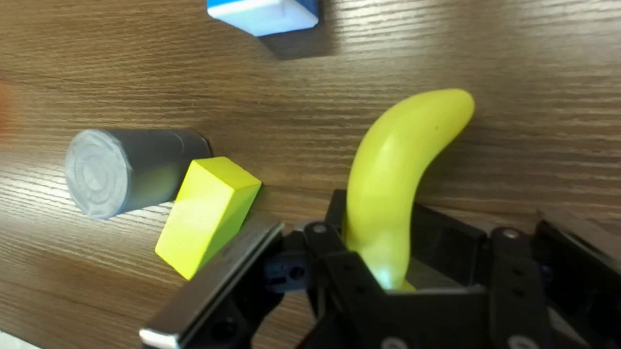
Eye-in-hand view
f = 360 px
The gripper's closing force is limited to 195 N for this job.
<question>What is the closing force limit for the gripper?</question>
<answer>195 N</answer>
<question>From the banana toy near (x=398, y=184), how far is point (x=67, y=86), in meters?</question>
<answer>0.267</answer>
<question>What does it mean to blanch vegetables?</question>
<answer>Boil them briefly, then cool them quickly</answer>
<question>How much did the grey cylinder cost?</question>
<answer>The photo can't show what the grey cylinder cost.</answer>
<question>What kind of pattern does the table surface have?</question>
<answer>Wood grain</answer>
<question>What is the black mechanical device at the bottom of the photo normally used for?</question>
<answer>Gripping and picking up objects</answer>
